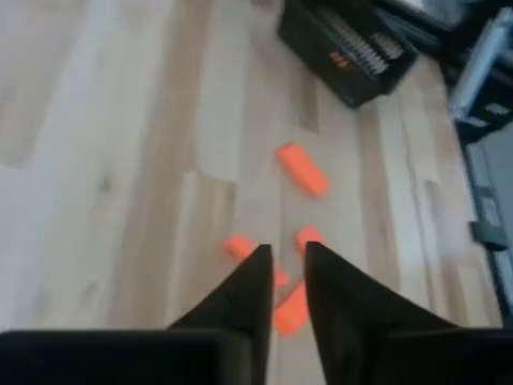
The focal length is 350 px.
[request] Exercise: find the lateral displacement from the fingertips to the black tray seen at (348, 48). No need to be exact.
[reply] Right 8 centimetres
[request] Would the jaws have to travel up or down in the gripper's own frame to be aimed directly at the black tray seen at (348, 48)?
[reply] Up
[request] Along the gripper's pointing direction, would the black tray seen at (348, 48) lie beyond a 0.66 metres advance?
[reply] No
